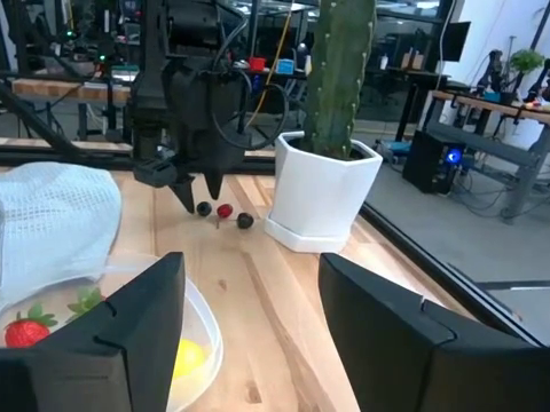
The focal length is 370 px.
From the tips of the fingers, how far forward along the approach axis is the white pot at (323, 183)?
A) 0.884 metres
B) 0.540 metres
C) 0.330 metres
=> C
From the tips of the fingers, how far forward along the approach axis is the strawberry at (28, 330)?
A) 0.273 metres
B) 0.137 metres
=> B
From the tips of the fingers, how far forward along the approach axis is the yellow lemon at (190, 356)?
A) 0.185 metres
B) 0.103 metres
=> B
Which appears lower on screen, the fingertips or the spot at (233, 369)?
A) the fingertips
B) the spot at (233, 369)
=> B
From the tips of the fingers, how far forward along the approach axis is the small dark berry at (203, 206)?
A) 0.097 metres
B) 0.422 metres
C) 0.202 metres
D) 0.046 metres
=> B
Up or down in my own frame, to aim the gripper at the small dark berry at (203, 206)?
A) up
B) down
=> B
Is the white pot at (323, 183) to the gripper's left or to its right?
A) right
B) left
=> A
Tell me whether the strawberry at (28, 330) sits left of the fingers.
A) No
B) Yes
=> B
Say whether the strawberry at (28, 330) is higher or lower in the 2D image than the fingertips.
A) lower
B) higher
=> A
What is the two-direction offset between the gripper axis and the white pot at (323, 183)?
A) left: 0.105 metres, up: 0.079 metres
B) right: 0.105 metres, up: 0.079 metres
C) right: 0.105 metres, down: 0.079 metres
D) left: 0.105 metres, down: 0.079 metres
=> C
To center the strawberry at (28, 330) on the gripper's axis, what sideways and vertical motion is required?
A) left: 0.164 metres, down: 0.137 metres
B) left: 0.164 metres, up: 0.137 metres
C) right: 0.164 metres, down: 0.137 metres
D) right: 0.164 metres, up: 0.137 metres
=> A
